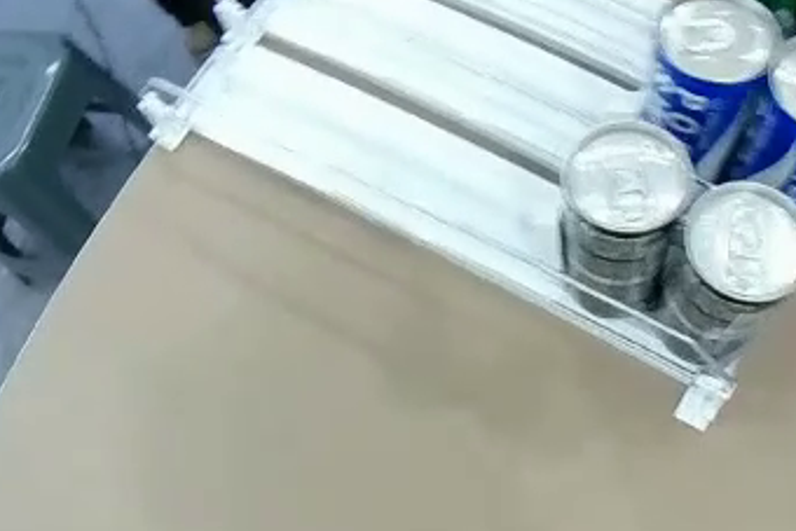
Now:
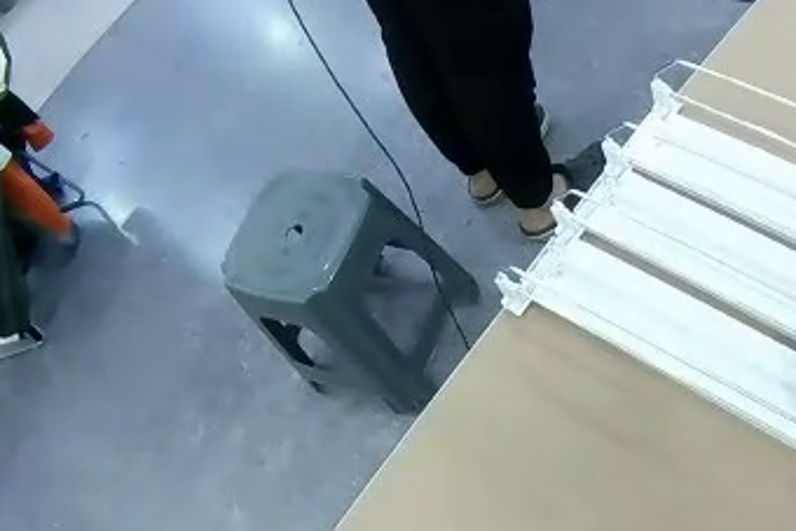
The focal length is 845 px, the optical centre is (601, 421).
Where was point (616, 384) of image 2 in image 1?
[297, 229]
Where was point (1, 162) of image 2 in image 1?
out of view
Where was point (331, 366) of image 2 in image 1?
[36, 254]
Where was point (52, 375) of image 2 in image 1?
out of view
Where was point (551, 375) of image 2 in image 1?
[214, 223]
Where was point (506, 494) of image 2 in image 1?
[162, 386]
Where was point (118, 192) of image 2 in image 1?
out of view
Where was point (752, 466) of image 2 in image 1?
[478, 327]
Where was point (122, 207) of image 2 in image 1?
out of view
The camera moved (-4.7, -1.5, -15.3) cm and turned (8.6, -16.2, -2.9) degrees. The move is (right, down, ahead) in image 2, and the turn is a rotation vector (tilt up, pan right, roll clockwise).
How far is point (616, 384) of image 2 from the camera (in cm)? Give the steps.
Same point in image 1: (297, 229)
Lens distortion: too large to triangulate
Depth by eye ~ 64.9 cm
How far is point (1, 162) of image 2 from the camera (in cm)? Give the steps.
Same point in image 1: out of view, so can't triangulate
Depth by eye ~ 155.9 cm
